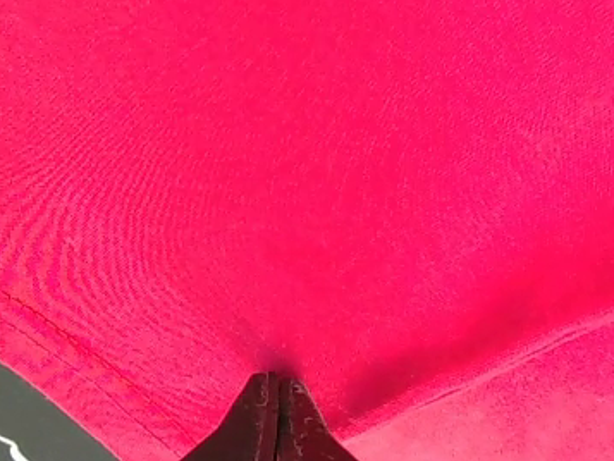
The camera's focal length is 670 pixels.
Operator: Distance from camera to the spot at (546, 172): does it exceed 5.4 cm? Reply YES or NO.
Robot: YES.
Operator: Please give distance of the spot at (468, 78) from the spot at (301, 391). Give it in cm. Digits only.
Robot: 6.4
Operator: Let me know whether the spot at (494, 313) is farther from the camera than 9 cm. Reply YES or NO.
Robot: YES.
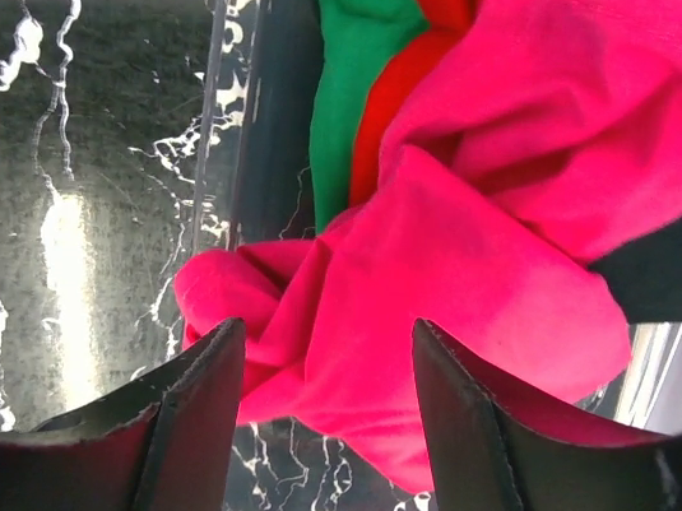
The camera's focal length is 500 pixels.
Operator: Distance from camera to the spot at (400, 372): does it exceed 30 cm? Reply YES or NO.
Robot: NO.
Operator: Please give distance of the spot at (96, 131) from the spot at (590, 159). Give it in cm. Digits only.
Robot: 23.5
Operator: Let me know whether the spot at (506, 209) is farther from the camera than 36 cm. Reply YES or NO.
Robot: NO.
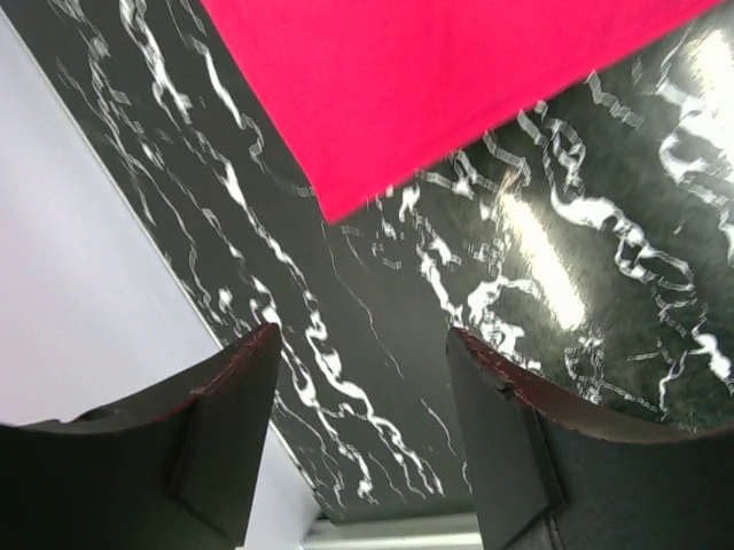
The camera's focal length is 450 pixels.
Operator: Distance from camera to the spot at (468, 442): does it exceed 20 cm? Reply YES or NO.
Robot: NO.
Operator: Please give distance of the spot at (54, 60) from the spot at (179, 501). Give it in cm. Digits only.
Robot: 42.0
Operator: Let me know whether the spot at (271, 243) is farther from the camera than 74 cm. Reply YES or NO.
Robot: NO.
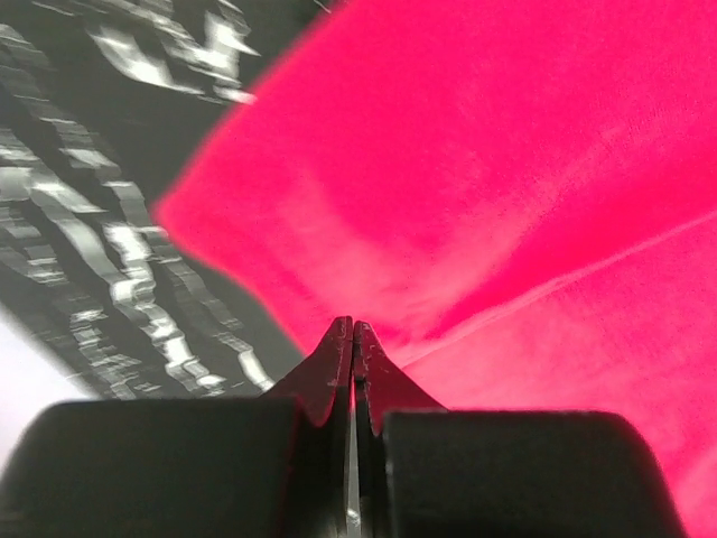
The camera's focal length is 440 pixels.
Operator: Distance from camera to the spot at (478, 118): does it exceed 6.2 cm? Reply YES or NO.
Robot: YES.
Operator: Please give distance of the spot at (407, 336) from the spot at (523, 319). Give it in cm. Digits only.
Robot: 5.1
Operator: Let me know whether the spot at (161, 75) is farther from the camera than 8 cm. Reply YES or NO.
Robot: YES.
